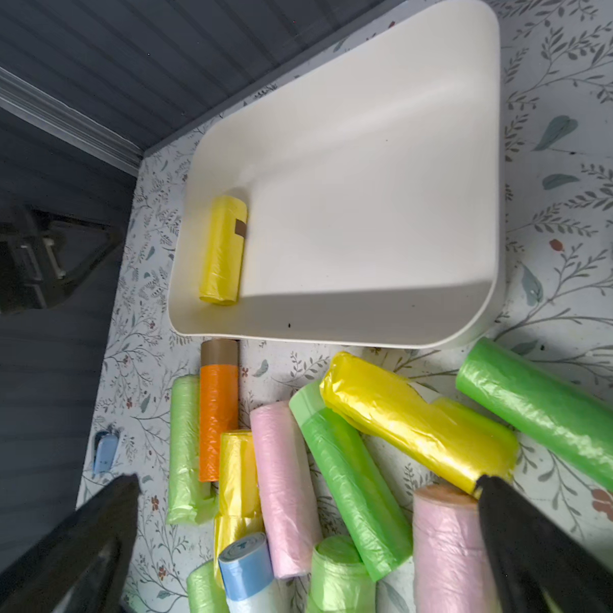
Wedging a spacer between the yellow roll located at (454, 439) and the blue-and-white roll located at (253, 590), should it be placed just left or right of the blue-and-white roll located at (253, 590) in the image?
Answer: right
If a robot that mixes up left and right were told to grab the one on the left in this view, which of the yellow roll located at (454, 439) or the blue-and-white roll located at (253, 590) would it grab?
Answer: the yellow roll
